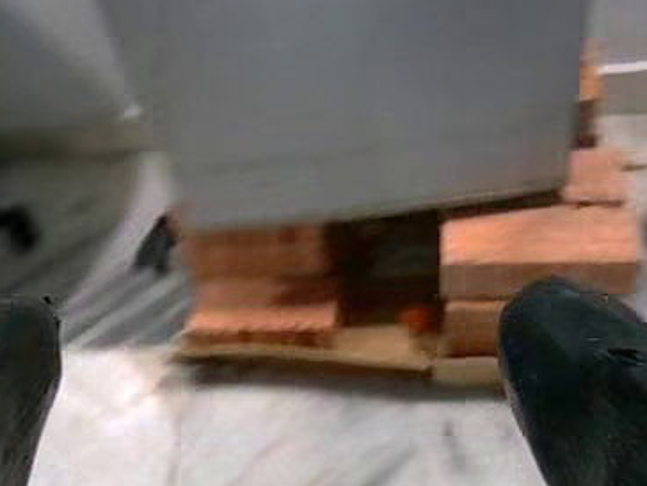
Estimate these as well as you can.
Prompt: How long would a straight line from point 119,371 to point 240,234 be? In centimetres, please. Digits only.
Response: 27.7

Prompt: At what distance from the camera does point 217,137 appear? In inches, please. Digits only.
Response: 32.5

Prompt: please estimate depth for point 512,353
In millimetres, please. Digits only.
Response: 100

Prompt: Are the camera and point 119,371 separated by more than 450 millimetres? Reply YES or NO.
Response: YES

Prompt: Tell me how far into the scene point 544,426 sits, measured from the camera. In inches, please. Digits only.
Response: 3.5

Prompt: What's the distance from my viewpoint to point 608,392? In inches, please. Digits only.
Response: 3.0

